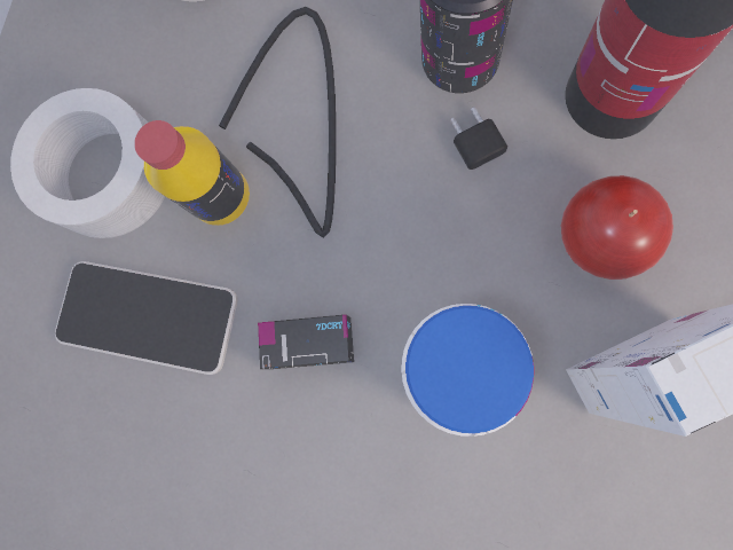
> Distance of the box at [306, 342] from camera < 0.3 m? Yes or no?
no
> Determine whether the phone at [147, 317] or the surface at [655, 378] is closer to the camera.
the surface at [655, 378]
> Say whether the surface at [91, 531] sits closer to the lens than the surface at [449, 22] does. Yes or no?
no
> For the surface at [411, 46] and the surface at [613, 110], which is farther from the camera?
the surface at [411, 46]
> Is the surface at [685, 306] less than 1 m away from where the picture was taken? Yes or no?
yes
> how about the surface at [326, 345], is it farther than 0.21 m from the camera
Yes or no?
yes
